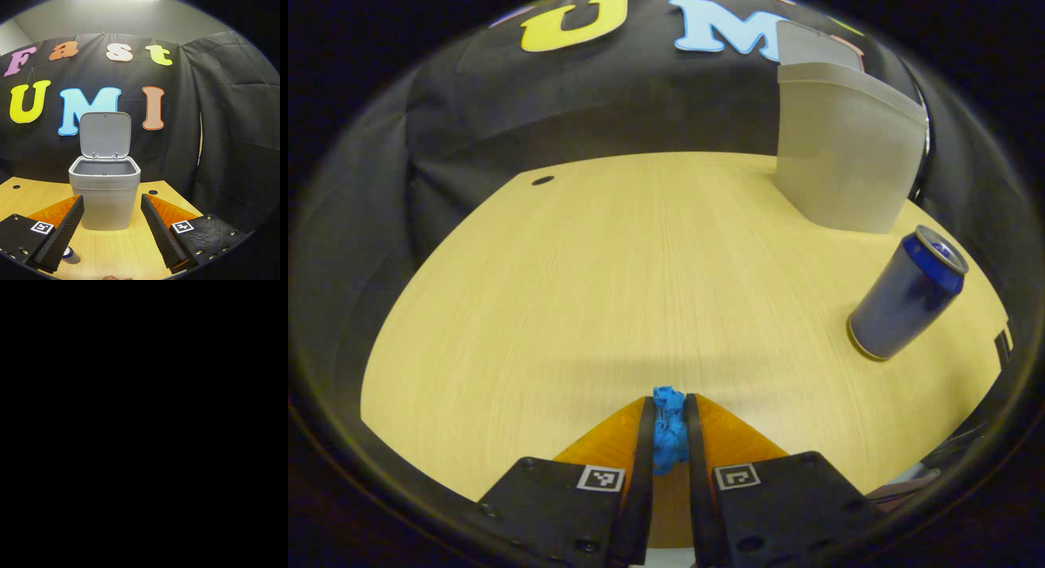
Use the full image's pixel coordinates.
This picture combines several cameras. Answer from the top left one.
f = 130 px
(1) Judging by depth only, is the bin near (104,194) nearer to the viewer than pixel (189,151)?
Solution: yes
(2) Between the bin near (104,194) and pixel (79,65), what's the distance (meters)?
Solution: approximately 0.801 meters
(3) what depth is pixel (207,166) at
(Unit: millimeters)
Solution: approximately 734 millimeters
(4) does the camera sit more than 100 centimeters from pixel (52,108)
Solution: no
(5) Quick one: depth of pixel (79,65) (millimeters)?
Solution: approximately 566 millimeters
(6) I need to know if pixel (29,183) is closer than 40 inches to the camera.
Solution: yes
